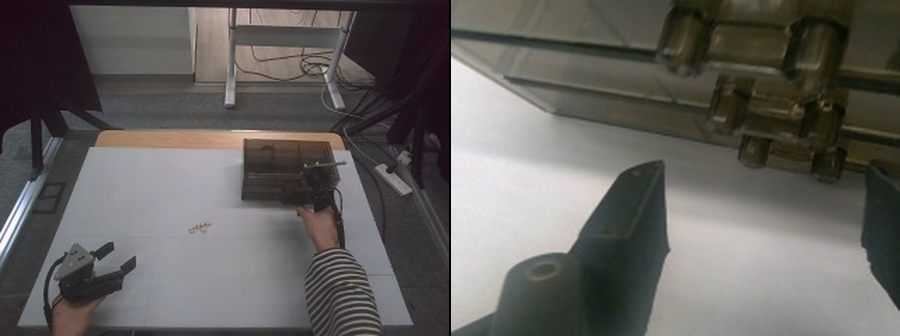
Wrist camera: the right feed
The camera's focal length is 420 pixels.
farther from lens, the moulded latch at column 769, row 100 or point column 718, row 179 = Point column 718, row 179.
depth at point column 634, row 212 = 78 mm.
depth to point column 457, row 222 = 209 mm.
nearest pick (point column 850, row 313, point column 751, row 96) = Point column 751, row 96.
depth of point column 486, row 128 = 218 mm.
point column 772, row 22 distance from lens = 63 mm.
